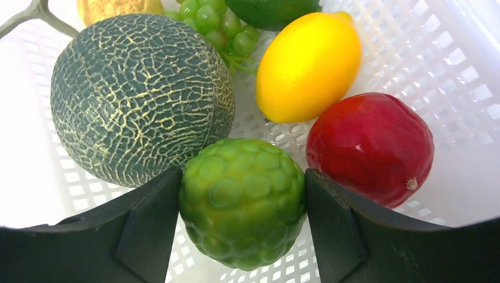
If objects in the photo were listed from top to bottom, which of the red fruit at <391, 161> or the melon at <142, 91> would come earlier?
the melon
On a centred gripper, which side is a bumper pad against the melon least needed, left or right?
right
If arms enter from the left and right edges of the photo and the nearer arm always does the grasp, should the right arm take the melon?
no
After a horizontal mirror of the image, is the red fruit at <391, 161> found to the right or left of the green fruit at <242, 194>?
left
Looking from the camera, where would a wedge on the green fruit at <242, 194> stop it from drifting sideways into the red fruit at <391, 161>, left or right?
right
